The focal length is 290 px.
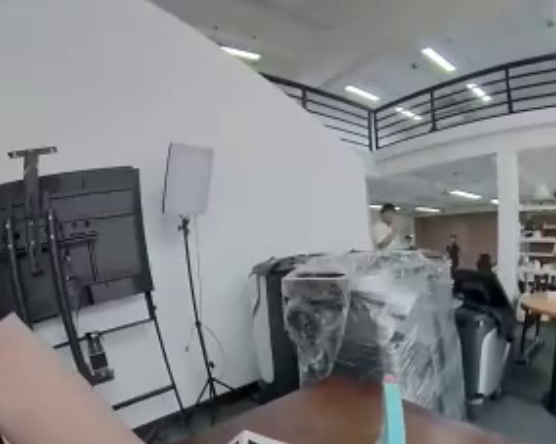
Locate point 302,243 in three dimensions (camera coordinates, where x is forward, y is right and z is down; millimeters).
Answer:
(2549, 196, 173)

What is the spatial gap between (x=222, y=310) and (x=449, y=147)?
3.536 m

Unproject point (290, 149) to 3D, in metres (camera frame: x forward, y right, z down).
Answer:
(2.655, 0.089, -0.600)

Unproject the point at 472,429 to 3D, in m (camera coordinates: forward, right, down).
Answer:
(0.362, 0.336, 0.372)

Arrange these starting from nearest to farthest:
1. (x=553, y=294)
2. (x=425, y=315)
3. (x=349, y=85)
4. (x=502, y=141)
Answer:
(x=425, y=315) → (x=553, y=294) → (x=502, y=141) → (x=349, y=85)

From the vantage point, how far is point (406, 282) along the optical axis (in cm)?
94.1

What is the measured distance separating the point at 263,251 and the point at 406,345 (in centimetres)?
153.3

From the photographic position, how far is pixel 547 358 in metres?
1.564

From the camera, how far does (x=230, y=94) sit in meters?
2.389

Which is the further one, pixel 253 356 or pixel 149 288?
pixel 253 356

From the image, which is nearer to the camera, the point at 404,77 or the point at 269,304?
the point at 269,304

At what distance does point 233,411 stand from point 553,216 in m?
4.112

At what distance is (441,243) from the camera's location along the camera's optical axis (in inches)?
191.45

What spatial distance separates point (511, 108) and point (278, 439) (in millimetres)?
4428

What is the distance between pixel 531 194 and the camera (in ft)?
10.765

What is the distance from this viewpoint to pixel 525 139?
281.2 centimetres

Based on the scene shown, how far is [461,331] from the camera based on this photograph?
1.312 m

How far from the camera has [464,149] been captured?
11.554 ft

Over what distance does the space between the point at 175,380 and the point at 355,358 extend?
1.331 meters

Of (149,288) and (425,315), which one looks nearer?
(425,315)

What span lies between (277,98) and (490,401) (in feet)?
9.282

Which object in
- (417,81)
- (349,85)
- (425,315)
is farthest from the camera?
(349,85)

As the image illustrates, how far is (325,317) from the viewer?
96.9 cm
